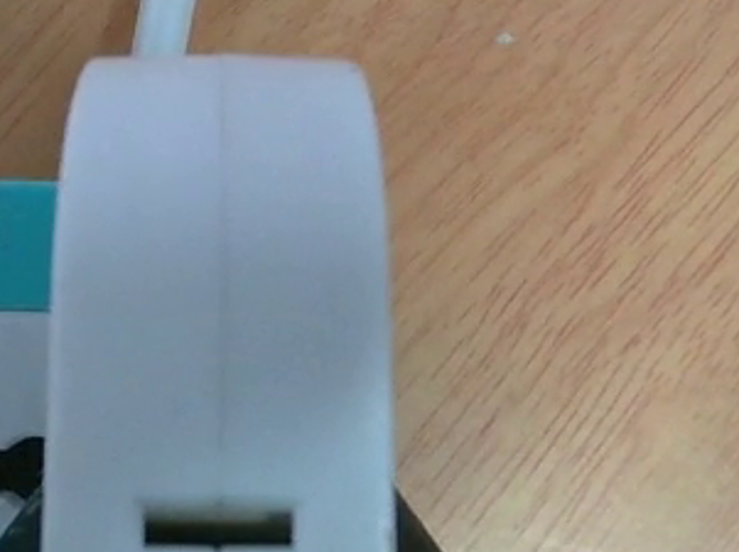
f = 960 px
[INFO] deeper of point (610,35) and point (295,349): point (610,35)
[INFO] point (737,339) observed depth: 5.6 in
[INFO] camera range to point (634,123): 5.6 in
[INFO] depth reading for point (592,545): 5.5 in
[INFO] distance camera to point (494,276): 5.4 in
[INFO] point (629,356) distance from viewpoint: 5.5 in
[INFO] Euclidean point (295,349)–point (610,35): 3.9 in
